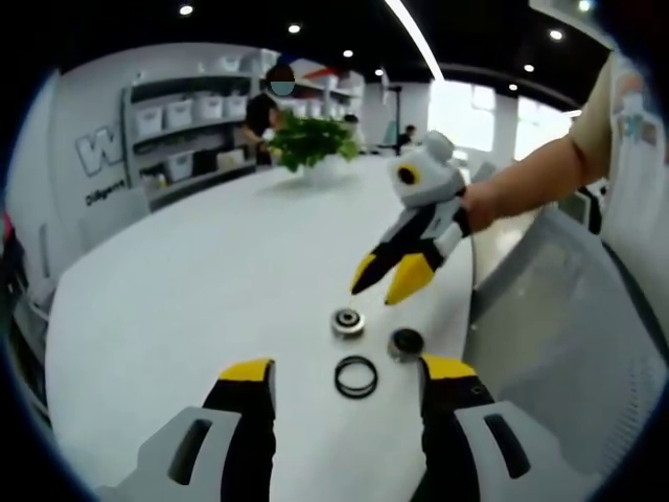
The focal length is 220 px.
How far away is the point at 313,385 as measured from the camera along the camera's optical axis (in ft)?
0.667

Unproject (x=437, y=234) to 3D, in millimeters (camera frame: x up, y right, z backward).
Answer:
(21, 86, -189)

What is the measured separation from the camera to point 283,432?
0.512 feet

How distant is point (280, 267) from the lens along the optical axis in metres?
0.385

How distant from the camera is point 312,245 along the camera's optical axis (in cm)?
45.1

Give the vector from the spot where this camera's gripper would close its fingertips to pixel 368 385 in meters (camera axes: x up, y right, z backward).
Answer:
(-0.072, 0.023, -0.085)

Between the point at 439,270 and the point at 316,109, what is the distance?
11.122 feet

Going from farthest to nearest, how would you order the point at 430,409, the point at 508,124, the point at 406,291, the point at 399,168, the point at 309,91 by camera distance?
1. the point at 508,124
2. the point at 309,91
3. the point at 399,168
4. the point at 406,291
5. the point at 430,409

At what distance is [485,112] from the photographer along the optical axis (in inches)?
124.05

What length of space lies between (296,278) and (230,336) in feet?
0.473

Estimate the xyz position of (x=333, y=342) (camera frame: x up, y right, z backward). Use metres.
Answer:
(-0.101, -0.010, -0.252)

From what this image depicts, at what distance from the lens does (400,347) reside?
222mm

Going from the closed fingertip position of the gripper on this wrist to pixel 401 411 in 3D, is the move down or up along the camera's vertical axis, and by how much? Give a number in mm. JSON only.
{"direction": "down", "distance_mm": 92}

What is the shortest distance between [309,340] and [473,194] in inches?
10.47

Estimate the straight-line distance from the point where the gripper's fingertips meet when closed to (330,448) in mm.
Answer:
117

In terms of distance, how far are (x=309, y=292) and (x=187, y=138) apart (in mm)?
2629

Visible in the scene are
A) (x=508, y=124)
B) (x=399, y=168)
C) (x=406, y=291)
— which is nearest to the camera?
(x=406, y=291)

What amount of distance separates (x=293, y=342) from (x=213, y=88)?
2831 millimetres

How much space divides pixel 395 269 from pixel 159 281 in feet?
1.534

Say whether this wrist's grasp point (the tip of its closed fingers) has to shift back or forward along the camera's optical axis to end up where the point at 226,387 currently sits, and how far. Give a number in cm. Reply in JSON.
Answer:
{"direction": "back", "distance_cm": 4.2}

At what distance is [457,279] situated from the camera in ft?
1.138

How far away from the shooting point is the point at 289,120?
738 millimetres

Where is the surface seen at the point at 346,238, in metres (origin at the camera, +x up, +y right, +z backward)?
(0.039, 0.008, -0.470)

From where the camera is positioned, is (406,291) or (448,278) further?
(448,278)

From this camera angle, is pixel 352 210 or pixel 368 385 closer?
pixel 368 385

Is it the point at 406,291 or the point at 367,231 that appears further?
the point at 367,231

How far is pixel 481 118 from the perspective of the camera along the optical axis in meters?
3.255
